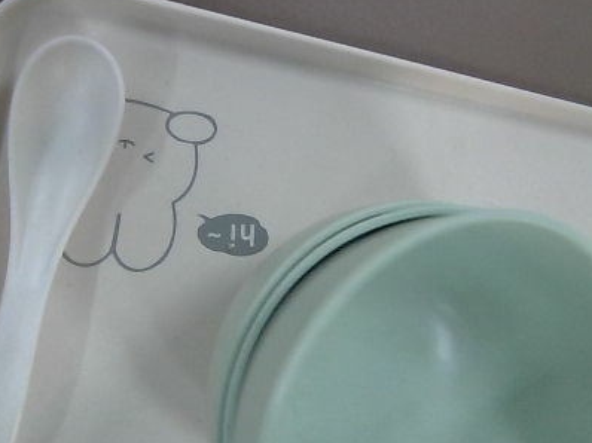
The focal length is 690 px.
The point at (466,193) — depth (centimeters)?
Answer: That's 30.3 centimeters.
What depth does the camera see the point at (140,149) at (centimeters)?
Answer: It's 25.1 centimeters away.
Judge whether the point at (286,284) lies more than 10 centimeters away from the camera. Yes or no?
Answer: Yes
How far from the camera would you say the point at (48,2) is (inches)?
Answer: Roughly 9.0 inches.
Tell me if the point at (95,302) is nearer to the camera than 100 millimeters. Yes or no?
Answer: No
